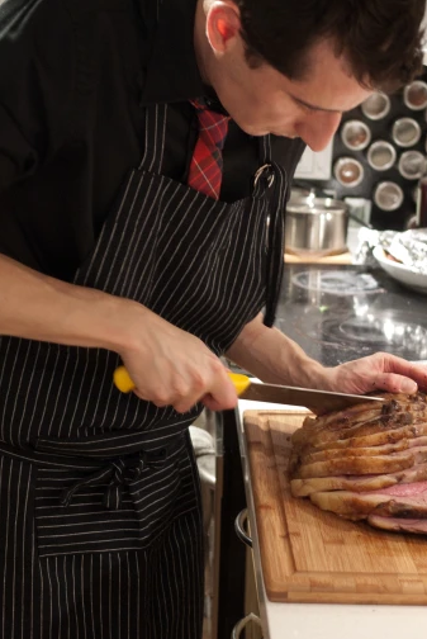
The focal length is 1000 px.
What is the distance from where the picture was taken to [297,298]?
2415 mm

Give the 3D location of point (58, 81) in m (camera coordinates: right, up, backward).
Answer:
(-0.19, 0.29, -1.22)

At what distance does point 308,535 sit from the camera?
4.17ft

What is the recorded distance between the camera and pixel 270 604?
116 centimetres

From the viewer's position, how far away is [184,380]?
1274 mm

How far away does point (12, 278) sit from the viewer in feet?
4.01

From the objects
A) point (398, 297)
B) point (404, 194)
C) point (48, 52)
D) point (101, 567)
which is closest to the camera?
point (48, 52)

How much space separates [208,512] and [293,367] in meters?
0.85

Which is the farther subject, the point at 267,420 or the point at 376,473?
the point at 267,420

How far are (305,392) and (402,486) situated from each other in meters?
0.24

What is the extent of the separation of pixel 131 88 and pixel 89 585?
71cm

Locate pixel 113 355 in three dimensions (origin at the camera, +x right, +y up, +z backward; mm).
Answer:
(-138, -50, -1388)

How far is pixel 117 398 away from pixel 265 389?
233 mm

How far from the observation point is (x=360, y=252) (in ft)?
9.16

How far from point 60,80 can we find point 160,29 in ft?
0.53

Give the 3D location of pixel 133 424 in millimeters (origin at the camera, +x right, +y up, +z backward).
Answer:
(-113, -148, -1427)

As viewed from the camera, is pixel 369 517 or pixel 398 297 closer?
pixel 369 517

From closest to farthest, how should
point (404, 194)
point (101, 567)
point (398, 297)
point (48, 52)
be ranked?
point (48, 52) → point (101, 567) → point (398, 297) → point (404, 194)

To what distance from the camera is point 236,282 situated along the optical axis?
4.90ft

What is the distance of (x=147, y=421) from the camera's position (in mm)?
1438

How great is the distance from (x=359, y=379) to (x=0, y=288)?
2.01 ft

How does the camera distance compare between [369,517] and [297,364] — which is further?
[297,364]

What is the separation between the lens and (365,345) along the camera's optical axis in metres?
2.07
